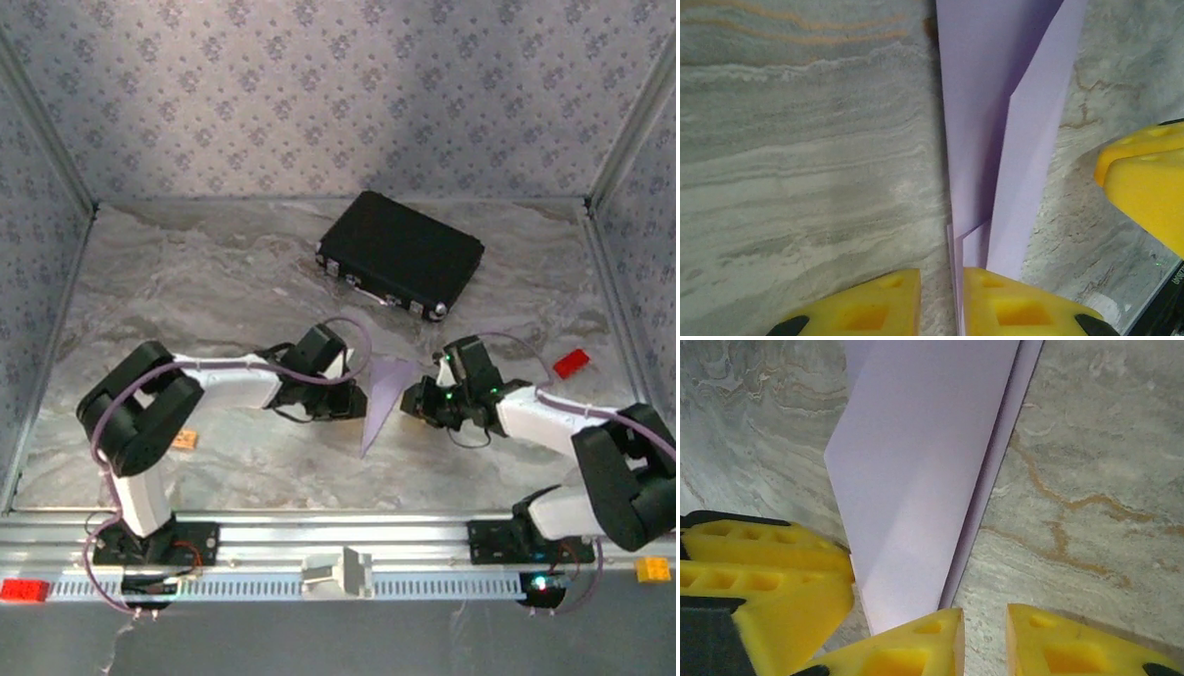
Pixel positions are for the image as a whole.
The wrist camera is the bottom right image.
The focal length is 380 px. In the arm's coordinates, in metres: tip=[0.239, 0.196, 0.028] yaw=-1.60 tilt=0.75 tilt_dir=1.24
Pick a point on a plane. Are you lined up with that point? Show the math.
Plane: at (932, 391)
Going straight down, the gripper lands at: (1022, 598)
Offset right in the image ≈ -0.031 m
Offset up in the image ≈ 0.056 m
Image right, in the arm's axes = (cos(yaw), sin(yaw)) = (cos(-1.60), sin(-1.60)) = (-0.029, -1.000)
Image up, in the arm's axes = (-sin(yaw), cos(yaw)) = (1.000, -0.029)
Move = offset right × image right + offset up × image up = -0.031 × (-0.029, -1.000) + 0.056 × (1.000, -0.029) = (0.057, 0.029) m
Goal = tip + move = (0.239, 0.196) + (0.057, 0.029) = (0.296, 0.225) m
Distance to move = √(0.057² + 0.029²) = 0.064 m
Lined up (within 0.02 m)? 0.064 ≥ 0.02, so no
